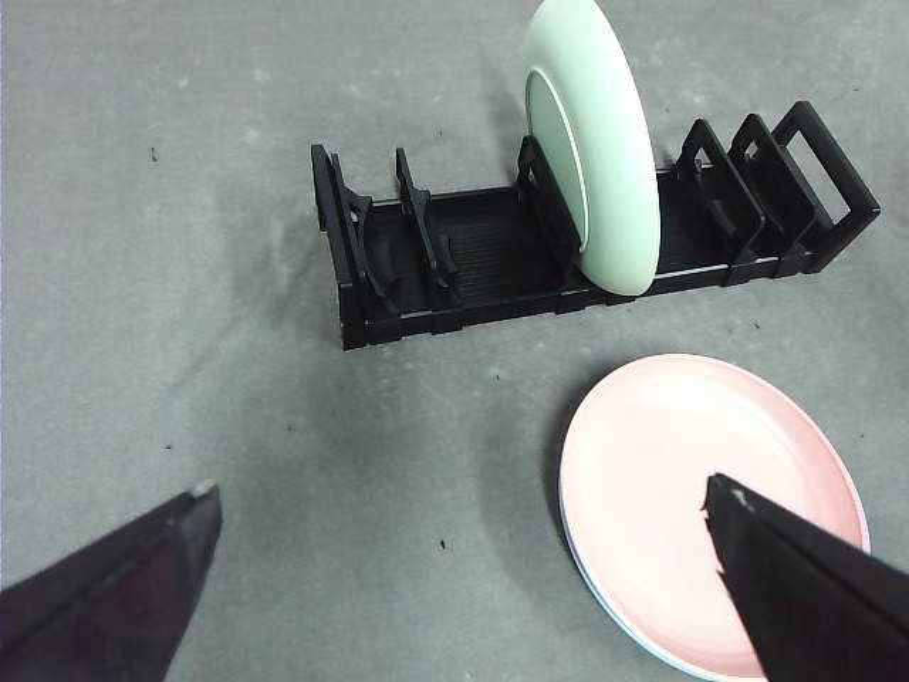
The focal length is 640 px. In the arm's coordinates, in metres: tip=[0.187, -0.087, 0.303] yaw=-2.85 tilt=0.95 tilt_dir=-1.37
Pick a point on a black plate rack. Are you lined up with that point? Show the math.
Black plate rack: at (462, 270)
Spot straight below the gripper: (408, 676)
Error right in the image: about 0.028 m
Error up in the image: about 0.272 m
Image right, in the arm's axes = (cos(yaw), sin(yaw)) = (cos(-2.85), sin(-2.85)) = (-0.958, -0.287)
Image up, in the arm's axes = (-sin(yaw), cos(yaw)) = (0.287, -0.958)
Move = error right * image right + error up * image up = 0.028 * (-0.958, -0.287) + 0.272 * (0.287, -0.958) = (0.051, -0.269) m
Goal = tip + move = (0.187, -0.087) + (0.051, -0.269) = (0.238, -0.356) m
Distance to move = sqrt(0.051^2 + (-0.269)^2) = 0.274 m
Lined up (within 0.02 m)? 0.274 >= 0.02, so no
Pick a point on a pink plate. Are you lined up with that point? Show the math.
Pink plate: at (671, 419)
Spot straight below the gripper: (408, 676)
Error right in the image: about 0.173 m
Error up in the image: about 0.156 m
Image right, in the arm's axes = (cos(yaw), sin(yaw)) = (cos(-2.85), sin(-2.85)) = (-0.958, -0.287)
Image up, in the arm's axes = (-sin(yaw), cos(yaw)) = (0.287, -0.958)
Move = error right * image right + error up * image up = 0.173 * (-0.958, -0.287) + 0.156 * (0.287, -0.958) = (-0.121, -0.199) m
Goal = tip + move = (0.187, -0.087) + (-0.121, -0.199) = (0.066, -0.286) m
Distance to move = sqrt((-0.121)^2 + (-0.199)^2) = 0.233 m
Lined up (within 0.02 m)? 0.233 >= 0.02, so no
